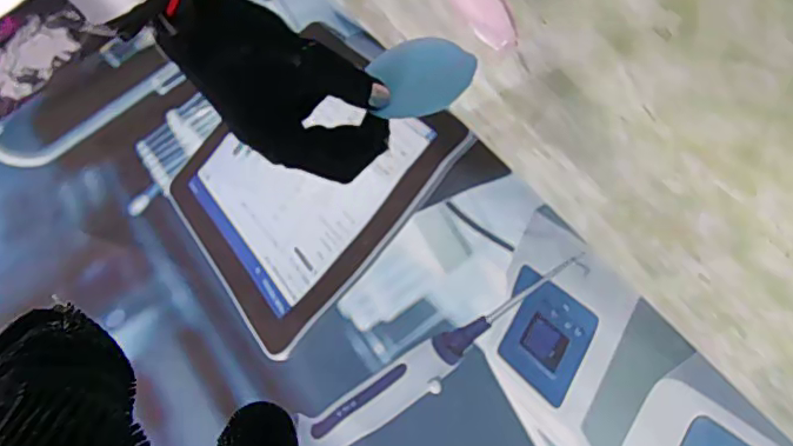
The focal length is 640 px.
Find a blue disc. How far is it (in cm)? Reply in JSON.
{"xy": [424, 70], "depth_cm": 39.8}
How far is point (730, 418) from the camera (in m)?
0.569
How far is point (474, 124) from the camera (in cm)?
68.5
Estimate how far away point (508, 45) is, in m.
0.447
